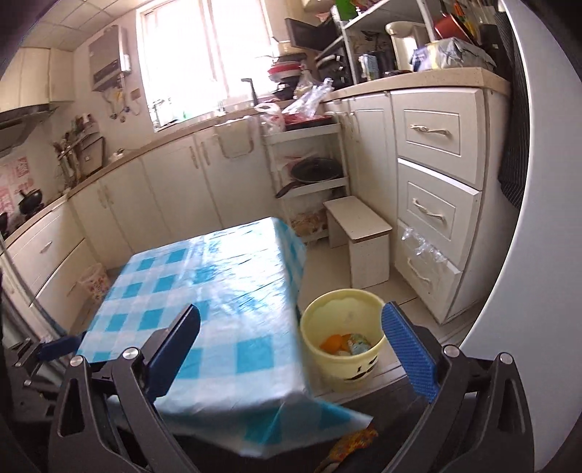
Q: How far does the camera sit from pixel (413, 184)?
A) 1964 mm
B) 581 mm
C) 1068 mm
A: B
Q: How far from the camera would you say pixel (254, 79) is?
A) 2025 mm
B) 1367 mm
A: B
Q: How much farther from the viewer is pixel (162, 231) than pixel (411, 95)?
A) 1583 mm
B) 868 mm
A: B
